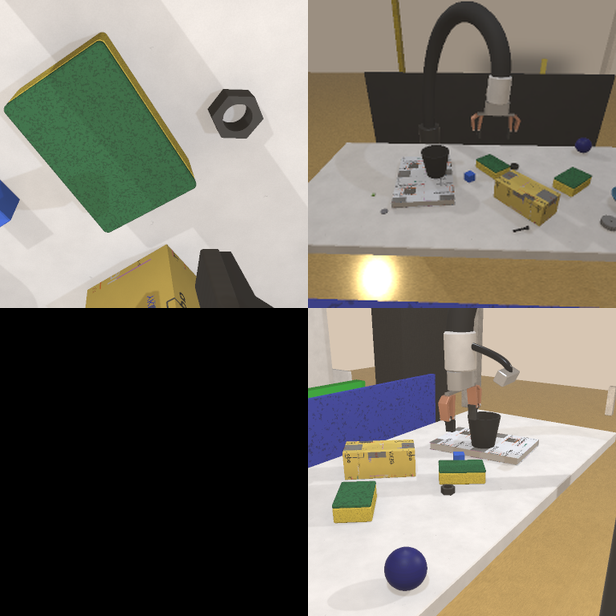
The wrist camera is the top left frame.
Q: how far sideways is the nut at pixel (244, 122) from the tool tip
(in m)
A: My estimate is 0.091 m right.
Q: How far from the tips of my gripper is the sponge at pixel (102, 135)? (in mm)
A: It's 89 mm.
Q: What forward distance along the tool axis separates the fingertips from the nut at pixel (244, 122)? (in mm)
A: 111 mm forward.
